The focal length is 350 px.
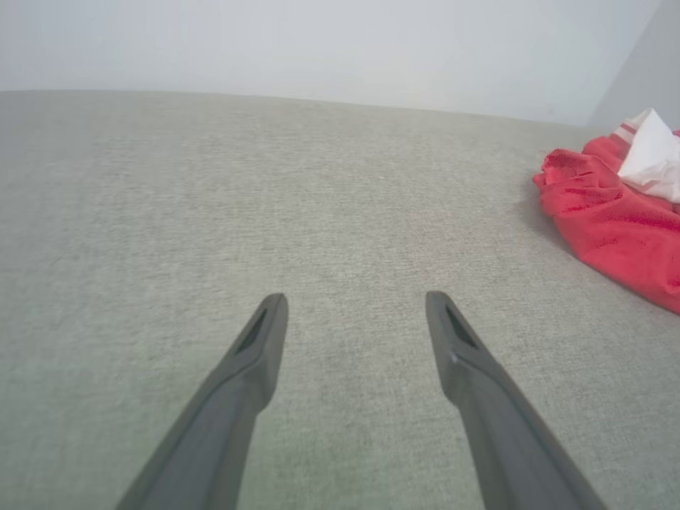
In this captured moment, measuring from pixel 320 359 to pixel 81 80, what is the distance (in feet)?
1.79

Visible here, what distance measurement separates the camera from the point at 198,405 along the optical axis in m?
0.07

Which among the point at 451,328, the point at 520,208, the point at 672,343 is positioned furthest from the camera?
the point at 520,208

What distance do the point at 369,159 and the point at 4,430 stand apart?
0.28 meters

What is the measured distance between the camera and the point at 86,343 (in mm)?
169

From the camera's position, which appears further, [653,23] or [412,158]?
[653,23]

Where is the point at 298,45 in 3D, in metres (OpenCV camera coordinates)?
(-0.059, -0.297, 0.506)

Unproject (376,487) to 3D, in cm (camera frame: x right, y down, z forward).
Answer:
(1.6, 10.1, 14.4)

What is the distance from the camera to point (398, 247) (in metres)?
0.23

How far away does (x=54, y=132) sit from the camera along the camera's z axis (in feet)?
0.96

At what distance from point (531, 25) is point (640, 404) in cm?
59.1

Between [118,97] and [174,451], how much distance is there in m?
0.39

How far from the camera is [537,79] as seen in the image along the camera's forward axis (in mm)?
601

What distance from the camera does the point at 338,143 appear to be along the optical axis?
0.32m

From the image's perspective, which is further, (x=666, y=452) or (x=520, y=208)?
(x=520, y=208)

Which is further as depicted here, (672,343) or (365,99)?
(365,99)

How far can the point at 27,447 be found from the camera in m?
0.14

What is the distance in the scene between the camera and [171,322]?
181mm

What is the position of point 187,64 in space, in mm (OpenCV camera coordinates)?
(-211, -265, 499)

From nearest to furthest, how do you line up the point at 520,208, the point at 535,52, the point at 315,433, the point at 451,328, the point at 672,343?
the point at 451,328 < the point at 315,433 < the point at 672,343 < the point at 520,208 < the point at 535,52

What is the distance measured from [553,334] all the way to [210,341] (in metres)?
0.20

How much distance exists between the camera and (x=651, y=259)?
223 mm

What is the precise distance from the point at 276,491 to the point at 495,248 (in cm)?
19.9
